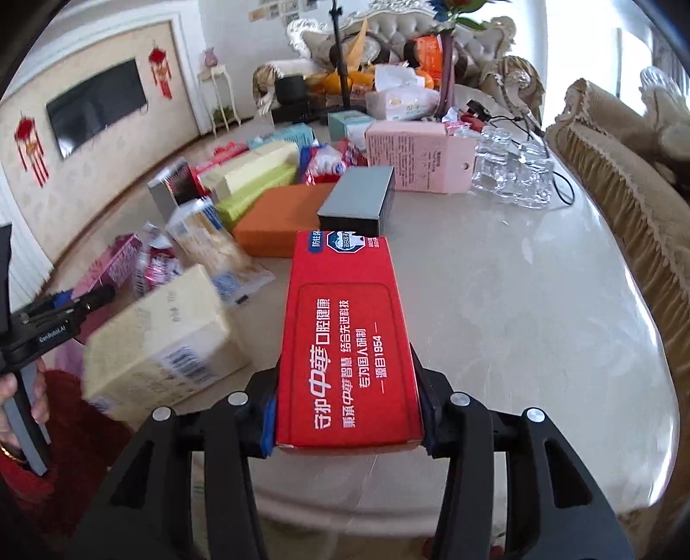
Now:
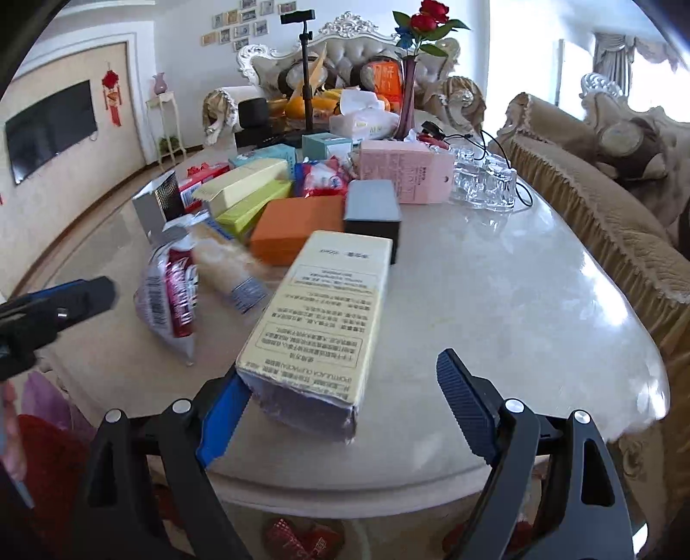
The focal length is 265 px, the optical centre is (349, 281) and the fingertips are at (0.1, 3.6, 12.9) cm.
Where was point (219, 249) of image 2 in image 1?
[206, 240]
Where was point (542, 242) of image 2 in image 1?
[573, 252]
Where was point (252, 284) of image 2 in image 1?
[226, 276]
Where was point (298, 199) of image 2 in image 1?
[294, 187]
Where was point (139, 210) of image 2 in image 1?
[154, 196]
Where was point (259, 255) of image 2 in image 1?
[242, 247]
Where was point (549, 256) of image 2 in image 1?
[578, 271]
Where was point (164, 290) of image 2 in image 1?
[145, 283]
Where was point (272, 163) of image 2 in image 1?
[280, 147]
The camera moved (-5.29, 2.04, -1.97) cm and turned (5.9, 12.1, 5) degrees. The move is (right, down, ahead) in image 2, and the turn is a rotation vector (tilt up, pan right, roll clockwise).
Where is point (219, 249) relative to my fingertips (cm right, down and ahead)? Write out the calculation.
In image 1: (206, 240)
Lens distortion: too large to triangulate
Depth by eye: about 17.7 cm
Right of the camera: about -9.6 cm
Down from the camera: about -2.4 cm
From the fingertips = (right, down, depth) - fingertips = (-9.6, -2.4, 17.7) - (0.1, 3.6, 12.9) = (-9.7, -6.0, 4.8) cm
Would the fingertips close on that exact spot? no
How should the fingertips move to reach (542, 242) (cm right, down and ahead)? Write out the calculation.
In image 1: (573, 252)
Lens distortion: too large to triangulate
Depth by eye: about 22.8 cm
Right of the camera: about 20.9 cm
Down from the camera: about -4.2 cm
From the fingertips = (right, down, depth) - fingertips = (20.9, -4.2, 22.8) - (0.1, 3.6, 12.9) = (20.8, -7.8, 9.9) cm
Would the fingertips close on that exact spot? no
